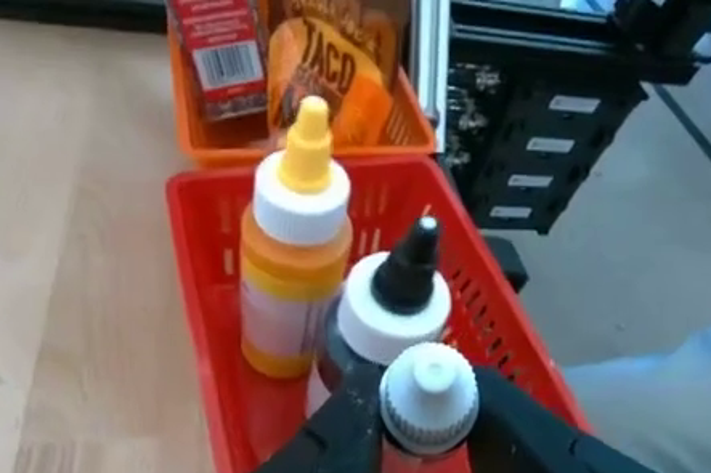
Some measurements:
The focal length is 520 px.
The breadth of the white ribbed cap @ (424,436) is about 0.017 m.
The breadth of the yellow-capped orange bottle @ (289,258) is about 0.034 m.
From the lens, the orange bin @ (342,97) is about 0.221 m away.
Comparing the dark bottle @ (392,305) with the yellow-capped orange bottle @ (289,258), the object at greater depth is the yellow-capped orange bottle.
In the depth comparison of the red bin @ (204,305) and the white ribbed cap @ (424,436), the closer one is the white ribbed cap.
The distance from the orange bin @ (342,97) to the yellow-capped orange bottle @ (289,258) is 0.101 m.
The small white-capped bottle @ (424,398) is approximately 0.017 m in width.
